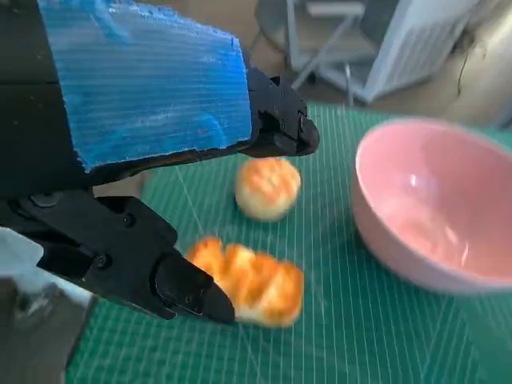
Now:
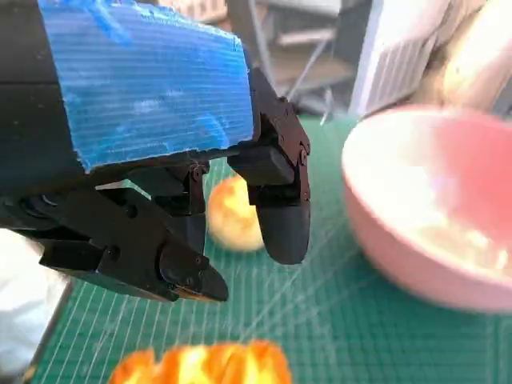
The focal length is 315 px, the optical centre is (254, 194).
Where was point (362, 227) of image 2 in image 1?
[360, 216]
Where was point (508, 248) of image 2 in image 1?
[471, 245]
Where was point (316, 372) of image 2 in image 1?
[308, 317]
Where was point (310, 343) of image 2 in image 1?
[306, 297]
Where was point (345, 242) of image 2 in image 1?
[343, 223]
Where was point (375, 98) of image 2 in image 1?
[394, 78]
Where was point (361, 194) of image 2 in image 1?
[363, 191]
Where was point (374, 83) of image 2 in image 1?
[395, 63]
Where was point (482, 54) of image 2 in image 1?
out of view
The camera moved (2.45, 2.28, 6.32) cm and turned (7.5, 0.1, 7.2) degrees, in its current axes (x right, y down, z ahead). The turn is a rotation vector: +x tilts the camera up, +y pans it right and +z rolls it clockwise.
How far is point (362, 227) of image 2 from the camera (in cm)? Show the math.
In image 1: (360, 216)
Lens distortion: small
Corrected for the turn = (360, 216) rotated by (-7.5, -0.1, -7.2) degrees = (366, 244)
Disparity in y = 244 - 227 = 17 px
Pixels from centre = 244 - 194 = 50 px
Depth = (focal length * move down - pixels from centre * move ahead) / disparity = (315 * 2.28 - 50 * 6.32) / 17 = (718.2 - 316) / 17 = 402.2 / 17 = 23.7 cm
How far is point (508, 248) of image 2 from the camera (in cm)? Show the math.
In image 1: (471, 245)
Lens distortion: small
Corrected for the turn = (471, 245) rotated by (-7.5, -0.1, -7.2) degrees = (483, 260)
Disparity in x = 483 - 508 = -25 px
Pixels from centre = 483 - 254 = 229 px
Depth = (focal length * move right - pixels from centre * move ahead) / disparity = (315 * 2.45 - 229 * 6.32) / (-25) = (771.75 - 1447.28) / (-25) = -675.53 / (-25) = 27.0 cm
